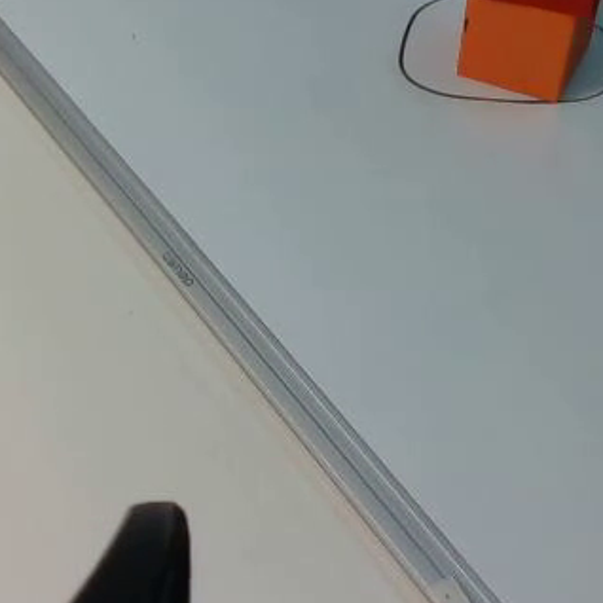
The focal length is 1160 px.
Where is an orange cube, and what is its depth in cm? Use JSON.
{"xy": [518, 48], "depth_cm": 53.5}
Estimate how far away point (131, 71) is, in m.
0.584
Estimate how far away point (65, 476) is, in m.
0.441
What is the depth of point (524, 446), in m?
0.436
